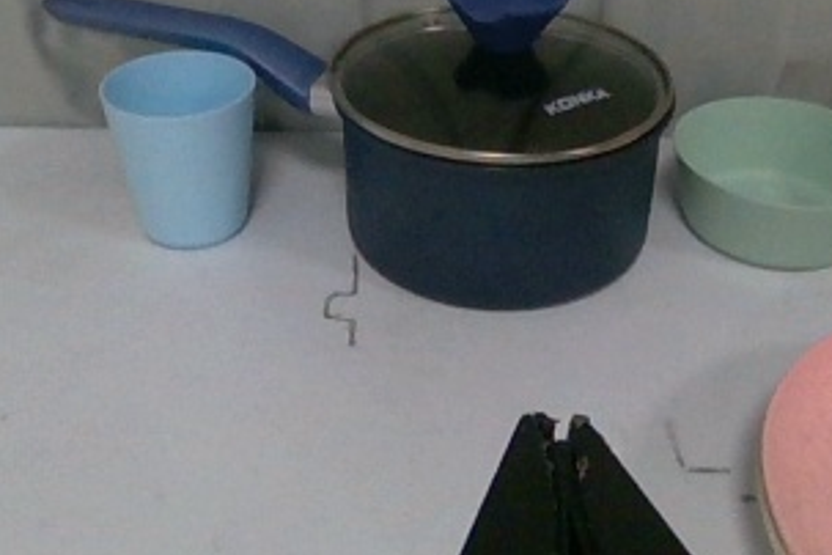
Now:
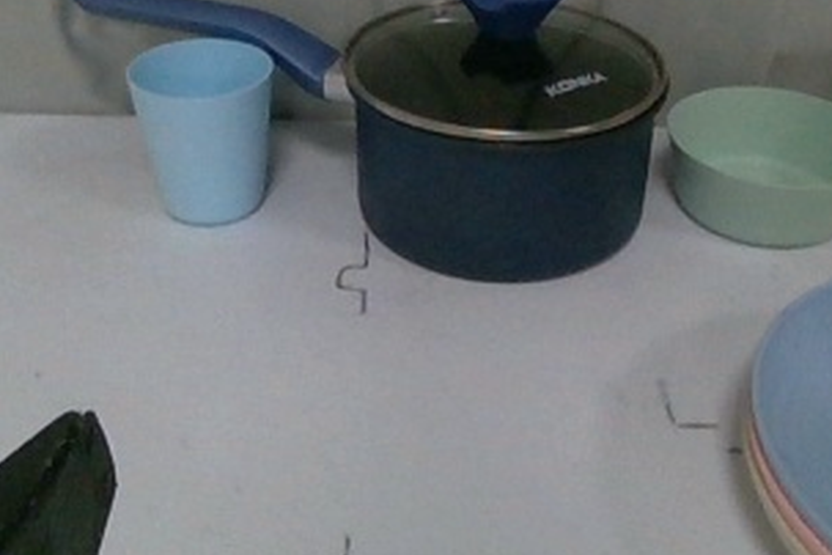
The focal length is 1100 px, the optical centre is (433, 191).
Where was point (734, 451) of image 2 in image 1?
[748, 500]
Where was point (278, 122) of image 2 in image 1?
[263, 135]
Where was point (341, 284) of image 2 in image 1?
[329, 313]
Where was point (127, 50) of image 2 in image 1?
[103, 61]
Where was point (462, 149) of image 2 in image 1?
[455, 173]
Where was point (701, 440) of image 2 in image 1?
[712, 487]
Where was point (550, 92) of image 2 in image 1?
[549, 110]
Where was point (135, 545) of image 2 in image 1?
out of view
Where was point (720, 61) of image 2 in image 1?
[728, 70]
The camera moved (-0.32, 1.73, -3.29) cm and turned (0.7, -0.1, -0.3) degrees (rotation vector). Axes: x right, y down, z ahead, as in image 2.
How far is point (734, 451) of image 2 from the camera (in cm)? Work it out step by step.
In image 1: (748, 500)
Lens distortion: small
With the camera's turn undone = (748, 500) rotated by (-0.7, 0.1, 0.3) degrees = (750, 516)
Shift in y = 516 - 451 = 65 px
Pixels from centre = 516 - 191 = 325 px
Depth = (focal length · move down - pixels from centre · move ahead) / shift = (1100 · 1.73 - 325 · (-3.29)) / 65 = (1903 - (-1069.25)) / 65 = 2972.25 / 65 = 45.7 cm
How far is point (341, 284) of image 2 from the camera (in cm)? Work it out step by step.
In image 1: (329, 313)
Lens distortion: small
With the camera's turn undone = (329, 313) rotated by (-0.7, 0.1, 0.3) degrees = (330, 326)
Shift in y = 326 - 284 = 42 px
Pixels from centre = 326 - 191 = 135 px
Depth = (focal length · move down - pixels from centre · move ahead) / shift = (1100 · 1.73 - 135 · (-3.29)) / 42 = (1903 - (-444.15)) / 42 = 2347.15 / 42 = 55.9 cm
